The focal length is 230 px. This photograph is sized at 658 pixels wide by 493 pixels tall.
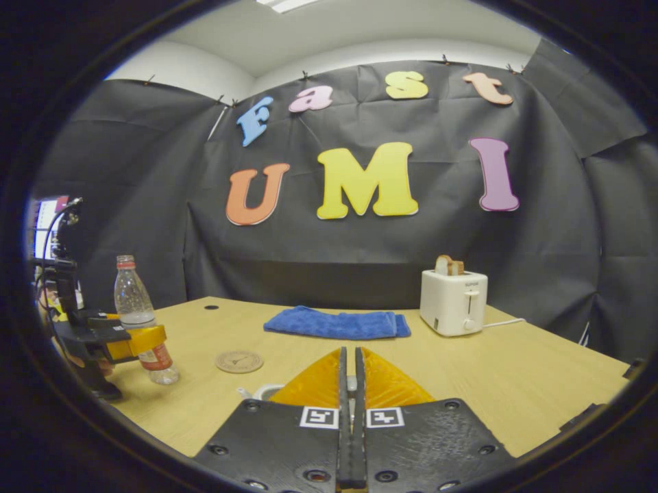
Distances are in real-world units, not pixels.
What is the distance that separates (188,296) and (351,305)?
914mm

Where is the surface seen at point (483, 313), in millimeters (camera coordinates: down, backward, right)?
(173, -425, 368)

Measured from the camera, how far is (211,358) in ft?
1.19

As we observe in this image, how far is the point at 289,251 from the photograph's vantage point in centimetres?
87.8

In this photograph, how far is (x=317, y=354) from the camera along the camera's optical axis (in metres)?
0.42

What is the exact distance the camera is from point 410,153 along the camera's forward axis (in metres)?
0.74

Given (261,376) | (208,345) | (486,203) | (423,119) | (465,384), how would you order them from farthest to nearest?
(423,119)
(486,203)
(208,345)
(261,376)
(465,384)

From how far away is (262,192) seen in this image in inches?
37.04

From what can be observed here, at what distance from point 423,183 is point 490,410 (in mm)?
758

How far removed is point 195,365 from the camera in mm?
317

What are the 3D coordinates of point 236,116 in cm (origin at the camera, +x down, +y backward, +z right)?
(-87.8, -104.2, -55.9)

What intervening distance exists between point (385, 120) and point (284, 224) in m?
0.65

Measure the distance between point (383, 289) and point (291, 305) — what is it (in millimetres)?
388

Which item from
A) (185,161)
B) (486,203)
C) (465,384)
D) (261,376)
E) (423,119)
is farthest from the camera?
(185,161)

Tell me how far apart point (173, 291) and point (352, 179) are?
107.1cm

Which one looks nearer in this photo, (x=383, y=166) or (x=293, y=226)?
(x=383, y=166)

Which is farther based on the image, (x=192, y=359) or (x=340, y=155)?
(x=340, y=155)

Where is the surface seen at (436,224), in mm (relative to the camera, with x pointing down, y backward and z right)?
(-92, -687, 355)

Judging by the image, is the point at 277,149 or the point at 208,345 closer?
the point at 208,345

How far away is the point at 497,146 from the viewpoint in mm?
590

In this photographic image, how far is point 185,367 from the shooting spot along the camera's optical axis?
0.30 meters

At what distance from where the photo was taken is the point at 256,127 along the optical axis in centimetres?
98.5

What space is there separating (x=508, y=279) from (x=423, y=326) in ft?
1.25
